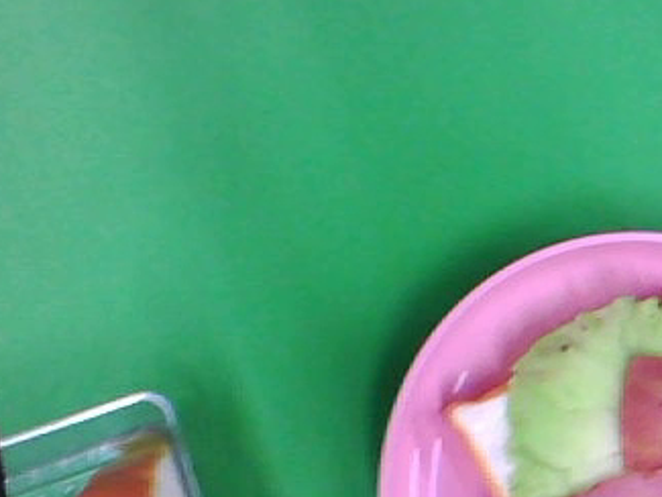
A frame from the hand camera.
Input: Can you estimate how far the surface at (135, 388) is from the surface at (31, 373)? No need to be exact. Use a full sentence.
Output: The distance of the surface at (31, 373) from the surface at (135, 388) is about 4 cm.
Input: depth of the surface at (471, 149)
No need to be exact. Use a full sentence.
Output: Relative to the camera, the surface at (471, 149) sits at a depth of 42 cm.
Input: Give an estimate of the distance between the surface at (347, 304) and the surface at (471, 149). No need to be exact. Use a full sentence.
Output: The actual distance between the surface at (347, 304) and the surface at (471, 149) is close to 8 cm.
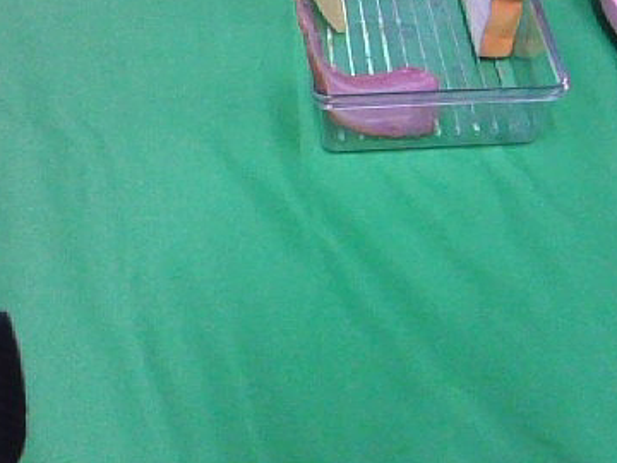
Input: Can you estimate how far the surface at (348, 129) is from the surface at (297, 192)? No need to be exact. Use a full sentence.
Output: The distance of the surface at (297, 192) from the surface at (348, 129) is about 4 cm.
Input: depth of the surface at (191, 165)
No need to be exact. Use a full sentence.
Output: Relative to the camera, the surface at (191, 165) sits at a depth of 45 cm.
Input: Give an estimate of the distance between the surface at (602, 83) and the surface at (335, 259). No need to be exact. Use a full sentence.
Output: The actual distance between the surface at (602, 83) and the surface at (335, 259) is close to 20 cm.
